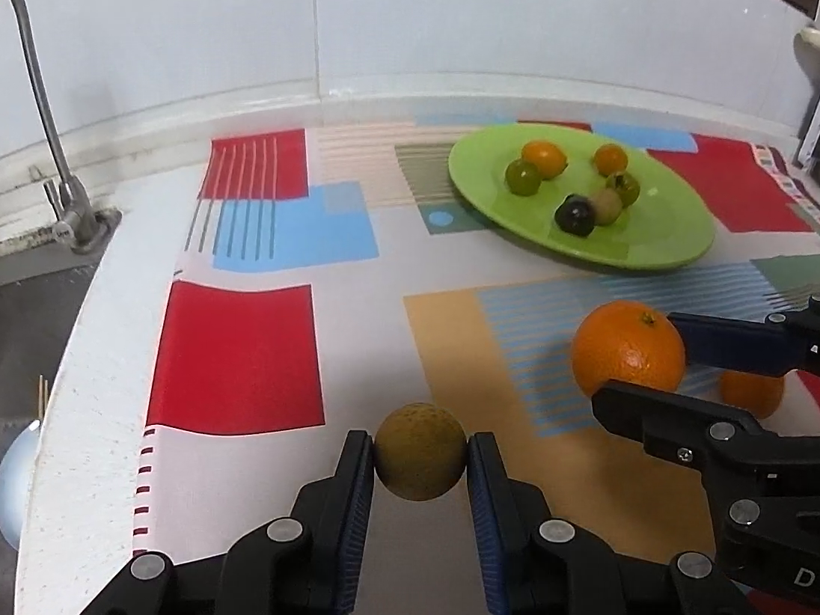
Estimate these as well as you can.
The span of the yellowish fruit at (418, 440) from edge to edge is 0.023 metres.
The actual distance between the small orange citrus at (547, 156) and the green plate at (668, 227) is close to 0.110 metres.
Looking through the camera, the yellowish fruit at (418, 440) is about 0.110 metres away.
